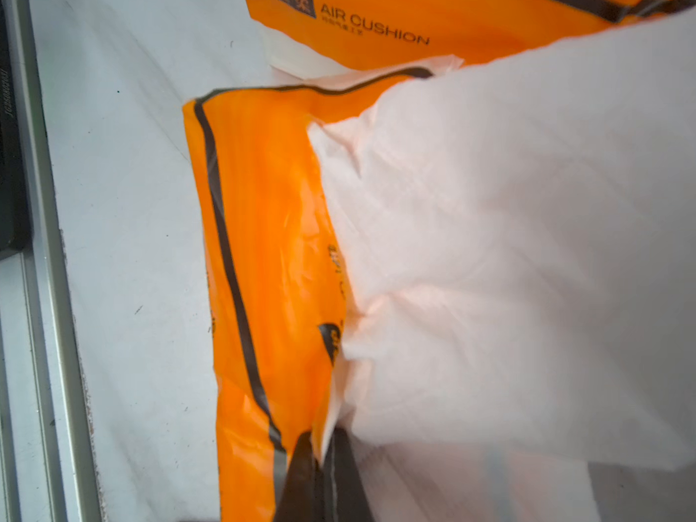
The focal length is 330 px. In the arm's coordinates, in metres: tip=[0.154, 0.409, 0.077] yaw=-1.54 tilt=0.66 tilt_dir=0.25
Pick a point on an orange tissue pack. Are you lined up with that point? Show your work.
Orange tissue pack: at (451, 8)
Where the gripper would land if lowered straight down: (347, 400)
Gap right in the picture ≈ 0.041 m
Gap up in the picture ≈ 0.123 m
Picture right, in the arm's axes = (cos(yaw), sin(yaw)) = (cos(-1.54), sin(-1.54)) = (0.031, -1.000)
Picture up, in the arm's axes = (-sin(yaw), cos(yaw)) = (1.000, 0.031)
Move = gap right × picture right + gap up × picture up = 0.041 × (0.031, -1.000) + 0.123 × (1.000, 0.031) = (0.124, -0.037) m
New position = tip + move = (0.154, 0.409) + (0.124, -0.037) = (0.278, 0.372) m
Length of the move = √(0.124² + (-0.037)²) = 0.129 m
Lined up (within 0.02 m)? 0.129 ≥ 0.02, so no
